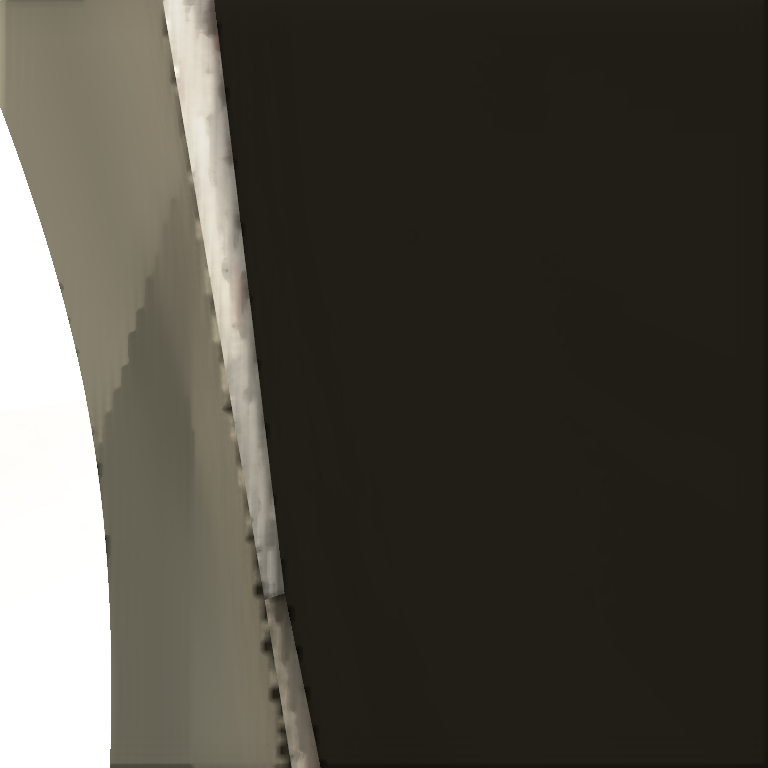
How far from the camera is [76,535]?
51.47 inches

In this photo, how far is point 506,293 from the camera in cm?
7.8

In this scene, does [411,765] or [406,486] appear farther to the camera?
[411,765]

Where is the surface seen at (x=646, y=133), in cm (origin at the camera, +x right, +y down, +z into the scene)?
(3.4, -3.3, 5.0)

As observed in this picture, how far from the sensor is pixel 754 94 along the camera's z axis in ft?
0.130

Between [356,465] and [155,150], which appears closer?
[155,150]

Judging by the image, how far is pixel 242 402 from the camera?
2.607ft

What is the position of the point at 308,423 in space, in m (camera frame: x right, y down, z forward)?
(-0.063, 0.033, 0.320)

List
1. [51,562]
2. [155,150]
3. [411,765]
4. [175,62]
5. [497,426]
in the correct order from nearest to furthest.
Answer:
1. [155,150]
2. [497,426]
3. [411,765]
4. [175,62]
5. [51,562]

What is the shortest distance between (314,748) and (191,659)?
3.952 ft

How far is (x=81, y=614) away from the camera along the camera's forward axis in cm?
109.8

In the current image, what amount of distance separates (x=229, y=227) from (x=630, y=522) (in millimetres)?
691

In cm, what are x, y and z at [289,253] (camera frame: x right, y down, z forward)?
(-7.0, -9.7, 28.3)

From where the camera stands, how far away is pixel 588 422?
0.212 ft

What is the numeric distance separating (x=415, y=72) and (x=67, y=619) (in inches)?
60.40

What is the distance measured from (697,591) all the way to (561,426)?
2.9cm

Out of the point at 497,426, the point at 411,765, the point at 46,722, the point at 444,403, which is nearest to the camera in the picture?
the point at 497,426

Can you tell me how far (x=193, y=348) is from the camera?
74 millimetres

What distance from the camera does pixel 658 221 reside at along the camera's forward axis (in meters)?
0.050

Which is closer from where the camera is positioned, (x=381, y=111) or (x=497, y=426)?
(x=497, y=426)

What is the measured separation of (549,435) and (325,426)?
0.657ft

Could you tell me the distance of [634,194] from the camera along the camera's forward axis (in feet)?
0.171

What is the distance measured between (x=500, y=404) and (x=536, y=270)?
3.0 centimetres
